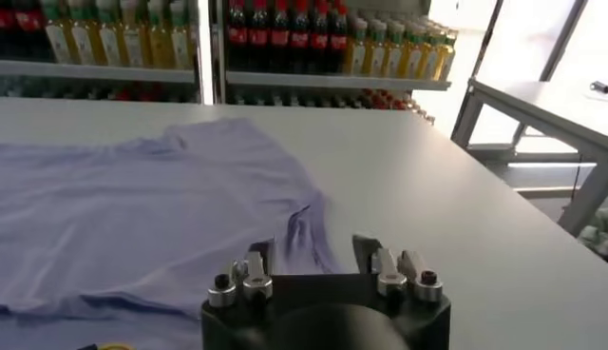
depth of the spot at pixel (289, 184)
Approx. 40.8 centimeters.
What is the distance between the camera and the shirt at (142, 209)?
Approx. 34.5 centimeters.
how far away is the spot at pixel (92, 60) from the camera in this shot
Approx. 101.7 centimeters.
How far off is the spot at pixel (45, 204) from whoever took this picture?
Approx. 33.7 centimeters.
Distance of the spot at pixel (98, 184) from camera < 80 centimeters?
Yes.
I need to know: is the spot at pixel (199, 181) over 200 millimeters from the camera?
Yes.
